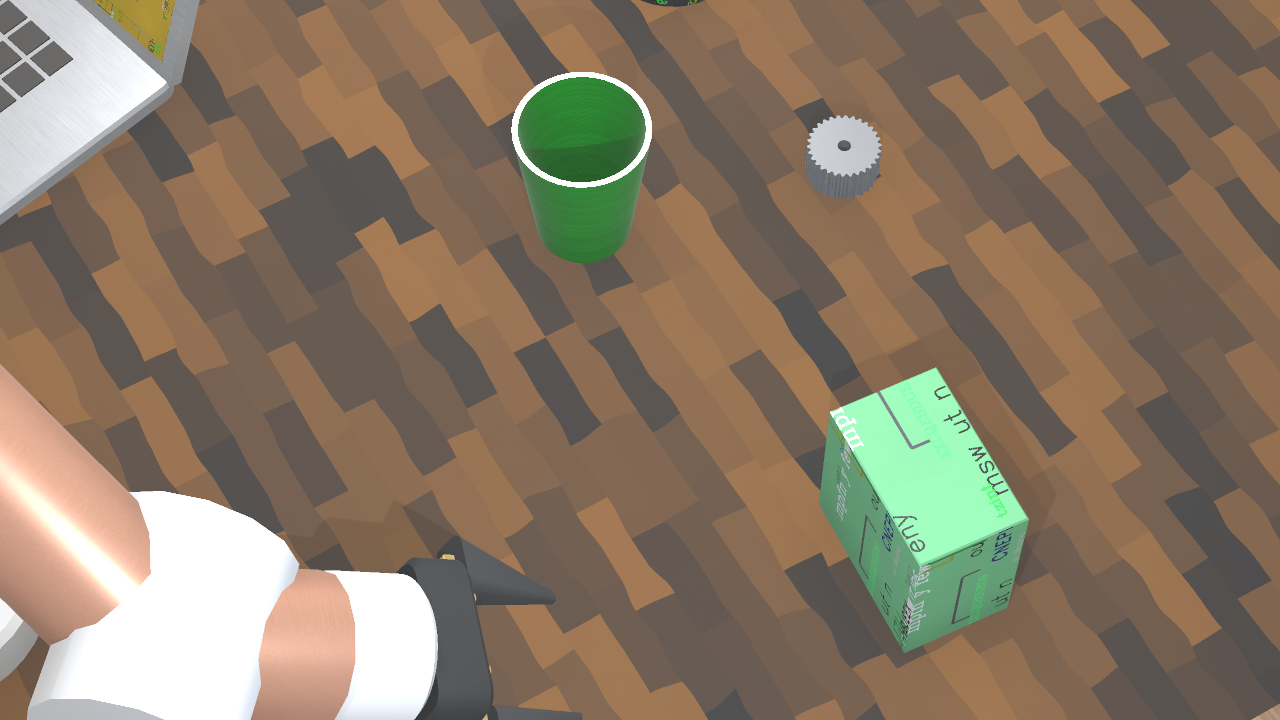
Prompt: What's the length of the vector from point [584, 639] to the cup at [582, 148]? Round it.
Response: The distance separating point [584, 639] and the cup at [582, 148] is roughly 0.3m.

Prompt: From this vantage point, how far off is the cup at [582, 148]? Round it.
Response: The image puts the cup at [582, 148] at a depth of 1.5m.

Prompt: how far behind point [18, 450], depth-wise, is the gear at [843, 157]? Round it.
Response: The difference in camera distance, the gear at [843, 157] minus point [18, 450], is 0.4m.

Prompt: What is the Euclidean distance between the box at [921, 509] and point [970, 229]? Round it.
Response: Taking depth into account, the box at [921, 509] and point [970, 229] are 0.2m apart.

Prompt: how far away is the box at [921, 509] from the camera in this shot
Round it.
Response: Relative to the camera, the box at [921, 509] sits at a depth of 1.4m.

Prompt: What is the distance between the camera and point [873, 434]? Round it.
Response: In camera coordinates, point [873, 434] has a depth of 1.4m.

